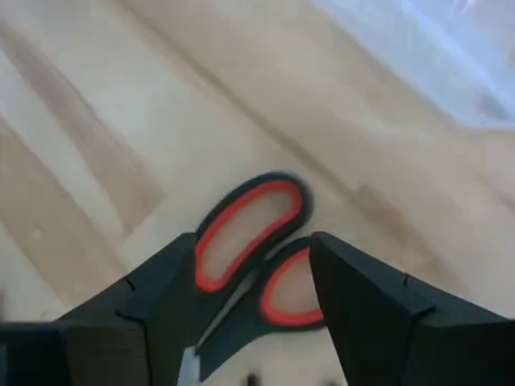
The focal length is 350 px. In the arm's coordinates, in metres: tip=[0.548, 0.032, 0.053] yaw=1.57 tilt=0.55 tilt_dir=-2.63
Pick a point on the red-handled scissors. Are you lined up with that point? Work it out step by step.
Red-handled scissors: at (255, 252)
Where the gripper would land: (286, 245)
Error right in the image ≈ -0.015 m
Error up in the image ≈ -0.003 m
Image right, in the arm's axes = (cos(yaw), sin(yaw)) = (cos(1.57), sin(1.57)) = (0.001, 1.000)
Image up, in the arm's axes = (-sin(yaw), cos(yaw)) = (-1.000, 0.001)
Move = error right * image right + error up * image up = -0.015 * (0.001, 1.000) + (-0.003) * (-1.000, 0.001) = (0.003, -0.015) m
New position = tip + move = (0.548, 0.032) + (0.003, -0.015) = (0.551, 0.017) m
Length of the move = sqrt(0.003^2 + (-0.015)^2) = 0.015 m
Lined up (within 0.02 m)? 0.015 < 0.02, so yes
